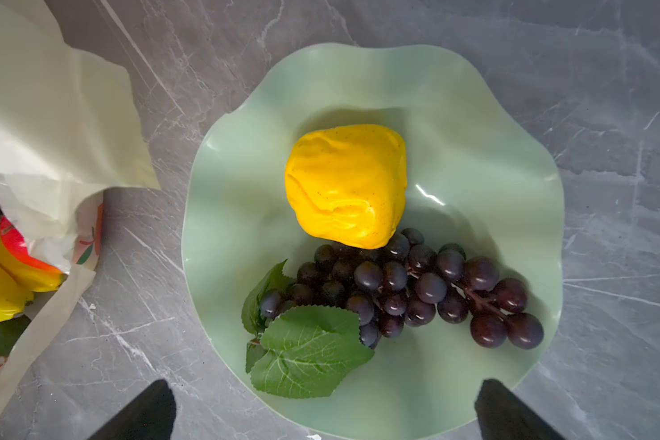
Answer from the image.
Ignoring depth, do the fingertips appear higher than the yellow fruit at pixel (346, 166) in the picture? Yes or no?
no
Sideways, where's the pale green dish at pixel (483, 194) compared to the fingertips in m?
0.098 to the right
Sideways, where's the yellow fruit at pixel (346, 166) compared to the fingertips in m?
0.011 to the right
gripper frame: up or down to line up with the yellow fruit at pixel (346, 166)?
up
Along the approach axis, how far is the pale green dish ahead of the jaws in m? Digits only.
0.112
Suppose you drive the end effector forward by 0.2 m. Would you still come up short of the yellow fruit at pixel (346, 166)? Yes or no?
no
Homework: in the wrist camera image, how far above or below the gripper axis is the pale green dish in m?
0.019 up
